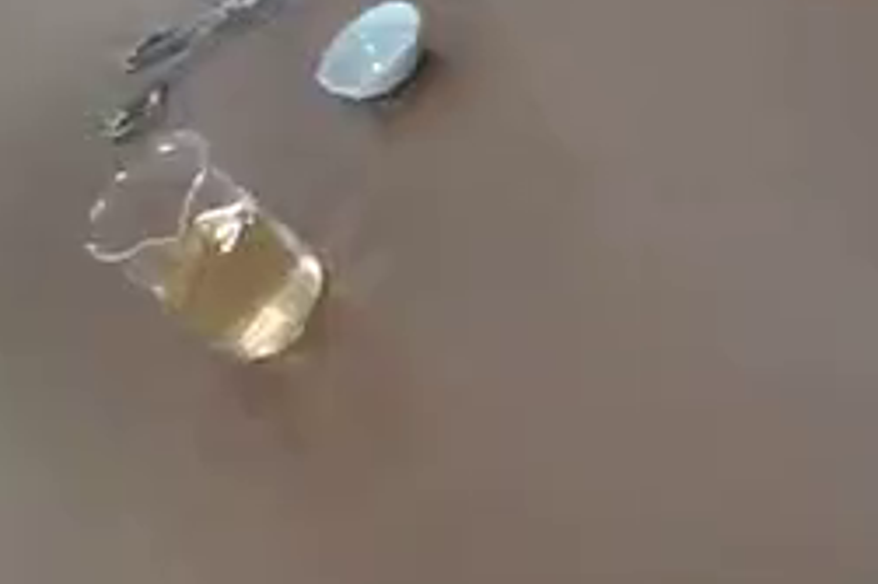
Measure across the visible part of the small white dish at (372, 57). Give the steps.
Actual size ≈ 6.6 cm
Edges: (335, 96), (419, 12)
Size in the image = √((419 − 335)² + (96 − 12)²) = 119 px
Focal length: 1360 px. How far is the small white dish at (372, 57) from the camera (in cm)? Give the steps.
Depth = focal length × actual size / size in the image = 1360 × 6.6 / 119 = 75.4 cm
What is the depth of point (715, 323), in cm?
51.2
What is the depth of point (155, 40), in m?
1.030
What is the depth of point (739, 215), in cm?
54.0
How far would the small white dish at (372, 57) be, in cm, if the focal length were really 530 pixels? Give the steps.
Depth = focal length × actual size / size in the image = 530 × 6.6 / 119 = 29.4 cm
